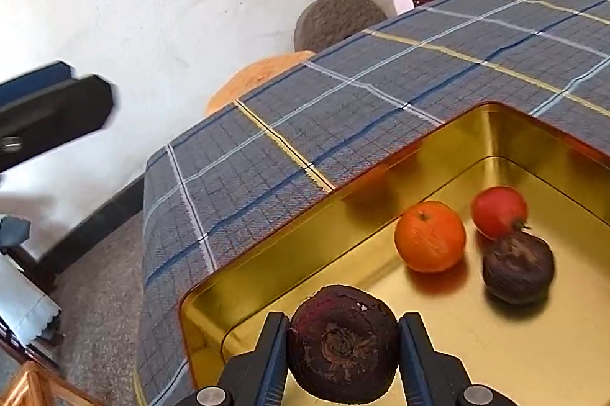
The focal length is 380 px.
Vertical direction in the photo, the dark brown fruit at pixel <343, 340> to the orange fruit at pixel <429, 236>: up.
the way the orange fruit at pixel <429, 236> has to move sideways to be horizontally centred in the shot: left.
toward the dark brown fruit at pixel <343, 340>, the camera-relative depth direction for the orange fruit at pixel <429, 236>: closer
